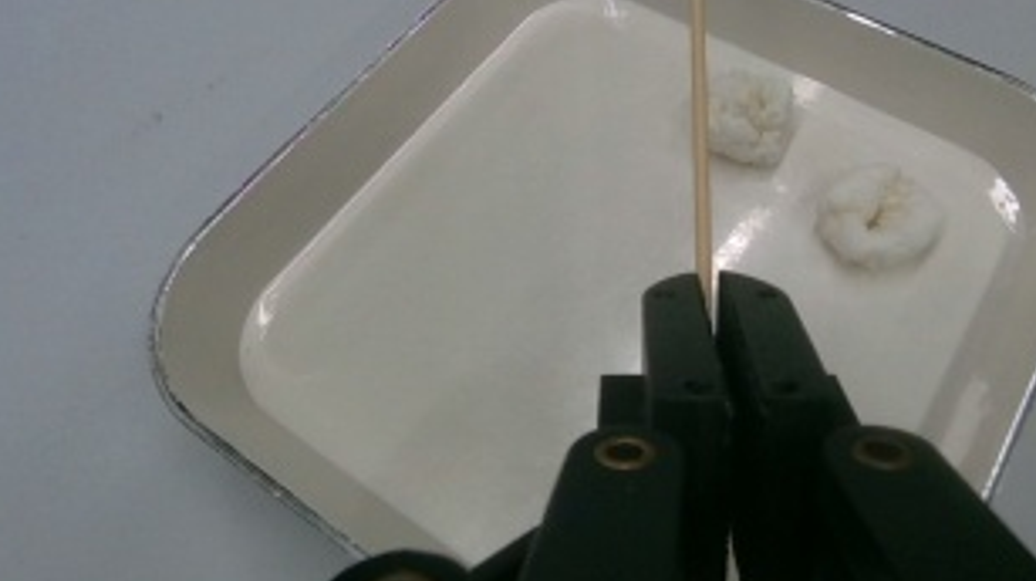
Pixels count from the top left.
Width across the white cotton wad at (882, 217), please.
2.2 cm
